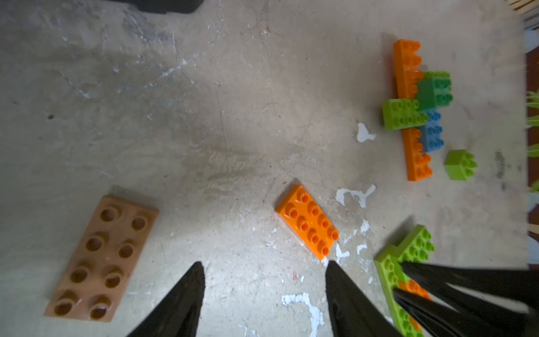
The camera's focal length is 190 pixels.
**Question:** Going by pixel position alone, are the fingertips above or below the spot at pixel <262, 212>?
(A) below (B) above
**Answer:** (A)

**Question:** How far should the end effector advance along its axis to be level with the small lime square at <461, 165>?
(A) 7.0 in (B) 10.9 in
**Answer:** (A)

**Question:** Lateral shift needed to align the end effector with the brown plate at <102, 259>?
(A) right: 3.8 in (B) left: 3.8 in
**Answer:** (B)

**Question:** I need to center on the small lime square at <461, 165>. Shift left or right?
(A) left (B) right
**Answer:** (B)

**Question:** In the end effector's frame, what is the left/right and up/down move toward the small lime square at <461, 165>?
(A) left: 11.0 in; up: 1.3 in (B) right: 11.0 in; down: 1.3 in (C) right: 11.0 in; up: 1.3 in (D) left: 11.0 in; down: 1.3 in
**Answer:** (B)

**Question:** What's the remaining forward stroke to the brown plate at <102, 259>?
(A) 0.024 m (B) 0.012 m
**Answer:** (B)

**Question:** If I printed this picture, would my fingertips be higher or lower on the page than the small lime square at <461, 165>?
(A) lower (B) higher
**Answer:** (A)

